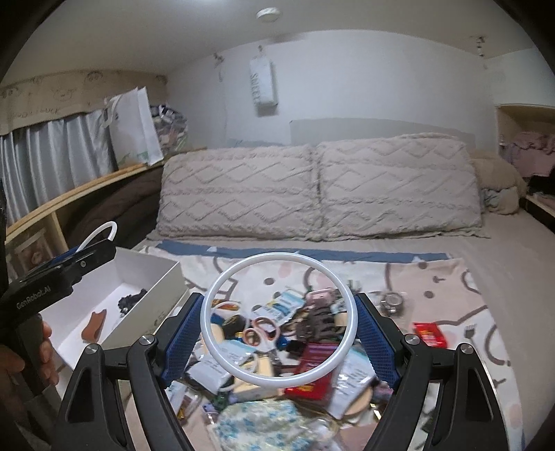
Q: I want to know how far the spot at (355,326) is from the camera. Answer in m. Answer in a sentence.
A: From the viewpoint of this photo, the spot at (355,326) is 0.091 m away.
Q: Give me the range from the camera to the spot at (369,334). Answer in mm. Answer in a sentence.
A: The depth of the spot at (369,334) is 81 mm.
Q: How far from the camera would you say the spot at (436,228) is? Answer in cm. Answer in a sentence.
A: The spot at (436,228) is at a depth of 58.3 cm.
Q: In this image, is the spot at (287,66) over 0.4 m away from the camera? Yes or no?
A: yes
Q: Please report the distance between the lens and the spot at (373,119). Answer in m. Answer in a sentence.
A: The spot at (373,119) lies at roughly 0.946 m from the camera.
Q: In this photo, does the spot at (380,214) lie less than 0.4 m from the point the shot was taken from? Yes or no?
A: no
